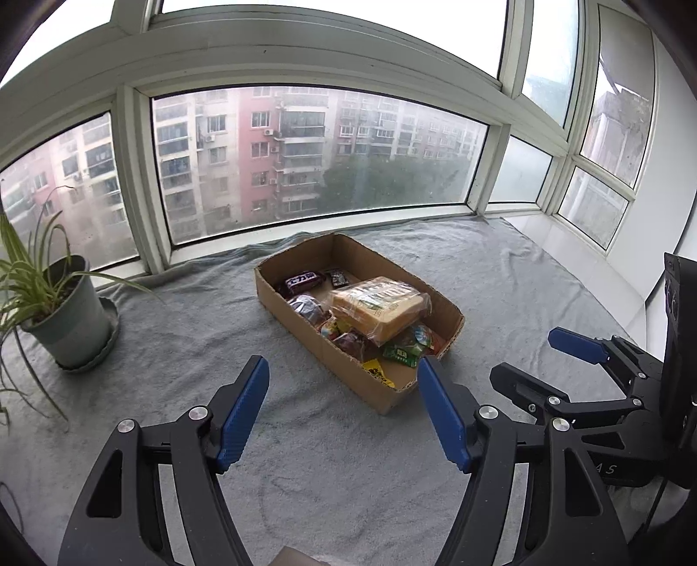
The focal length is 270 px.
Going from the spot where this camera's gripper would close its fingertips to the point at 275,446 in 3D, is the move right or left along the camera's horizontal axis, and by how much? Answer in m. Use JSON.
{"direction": "left", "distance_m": 0.070}

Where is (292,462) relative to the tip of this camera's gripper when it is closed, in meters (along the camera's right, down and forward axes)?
(-0.051, 0.139, 0.096)

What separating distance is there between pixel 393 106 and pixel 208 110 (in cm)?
36.2

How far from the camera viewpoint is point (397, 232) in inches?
23.68

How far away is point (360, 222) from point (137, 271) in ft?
1.555

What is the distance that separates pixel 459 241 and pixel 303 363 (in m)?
0.497

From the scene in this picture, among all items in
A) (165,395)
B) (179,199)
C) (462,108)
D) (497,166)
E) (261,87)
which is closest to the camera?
(165,395)

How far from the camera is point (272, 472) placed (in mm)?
215

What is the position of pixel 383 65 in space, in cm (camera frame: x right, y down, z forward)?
(6.6, -37.5, 33.0)

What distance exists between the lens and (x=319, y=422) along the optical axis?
0.871ft

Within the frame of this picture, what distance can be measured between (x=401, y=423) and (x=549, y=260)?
0.713m

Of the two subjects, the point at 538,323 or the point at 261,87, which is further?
the point at 538,323

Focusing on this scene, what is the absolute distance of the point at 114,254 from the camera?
1.189ft

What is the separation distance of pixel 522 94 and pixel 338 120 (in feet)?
1.967

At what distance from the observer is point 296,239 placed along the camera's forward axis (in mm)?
501

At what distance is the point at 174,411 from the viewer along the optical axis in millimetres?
241

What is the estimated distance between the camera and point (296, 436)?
0.819 ft

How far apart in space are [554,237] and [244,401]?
3.873 ft

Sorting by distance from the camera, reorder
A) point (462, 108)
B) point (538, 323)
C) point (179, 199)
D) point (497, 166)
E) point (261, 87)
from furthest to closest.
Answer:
point (497, 166), point (462, 108), point (538, 323), point (179, 199), point (261, 87)

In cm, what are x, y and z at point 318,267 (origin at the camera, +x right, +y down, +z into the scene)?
(-4.3, -3.7, 45.2)

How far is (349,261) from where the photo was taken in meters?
0.452

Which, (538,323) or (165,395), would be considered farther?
(538,323)

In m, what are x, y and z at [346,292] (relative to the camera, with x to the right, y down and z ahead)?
(0.004, 0.004, 0.327)

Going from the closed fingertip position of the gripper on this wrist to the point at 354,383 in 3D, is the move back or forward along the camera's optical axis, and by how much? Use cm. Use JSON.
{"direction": "forward", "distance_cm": 15.2}

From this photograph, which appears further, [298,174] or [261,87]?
[298,174]

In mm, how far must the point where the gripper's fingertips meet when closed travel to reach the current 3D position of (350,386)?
184

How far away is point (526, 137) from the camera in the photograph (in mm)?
673
